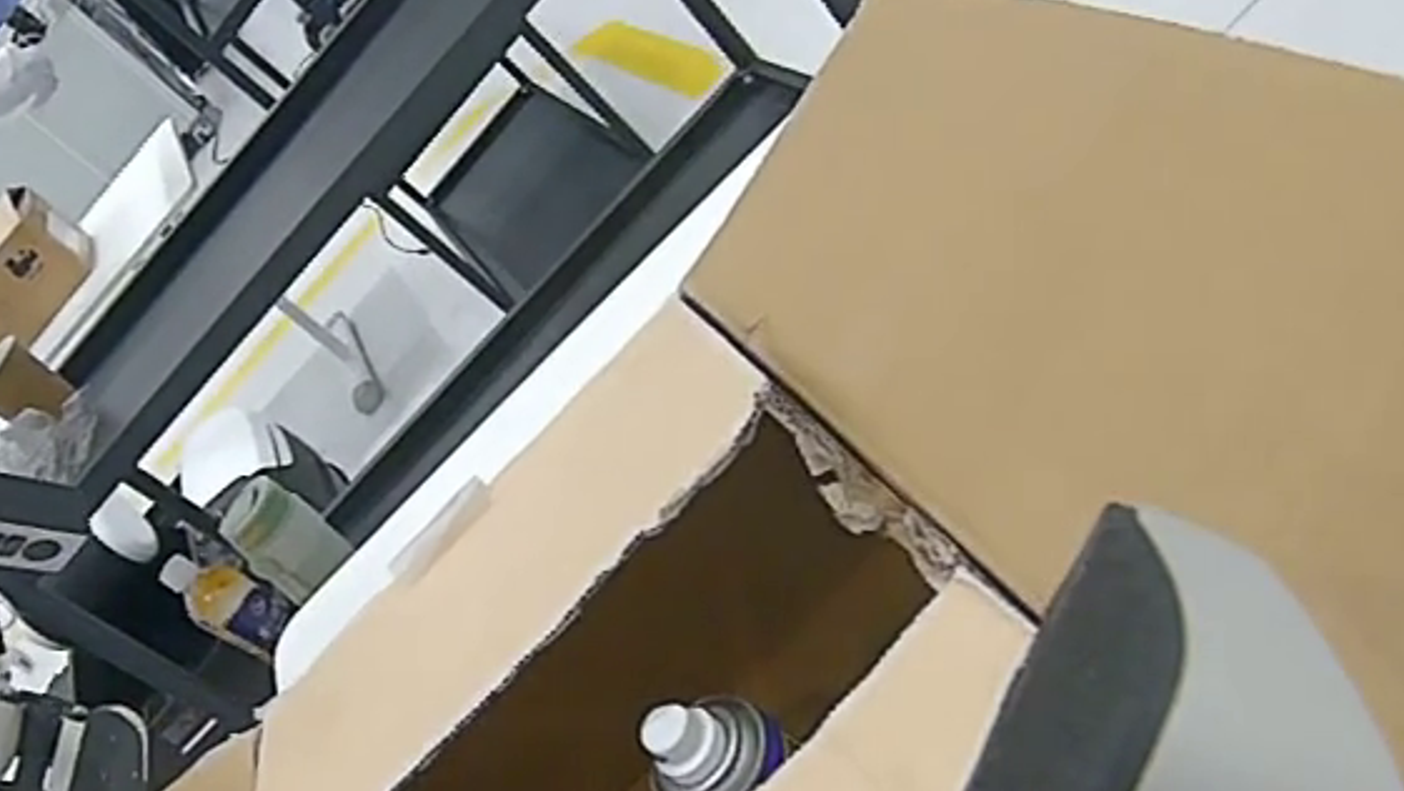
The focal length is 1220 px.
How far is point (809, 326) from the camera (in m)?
0.346
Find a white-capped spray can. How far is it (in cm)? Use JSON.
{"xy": [699, 752], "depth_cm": 33.7}
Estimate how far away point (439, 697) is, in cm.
37.0
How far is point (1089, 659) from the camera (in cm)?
9.0
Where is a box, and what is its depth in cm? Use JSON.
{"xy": [1347, 356], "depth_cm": 20.7}
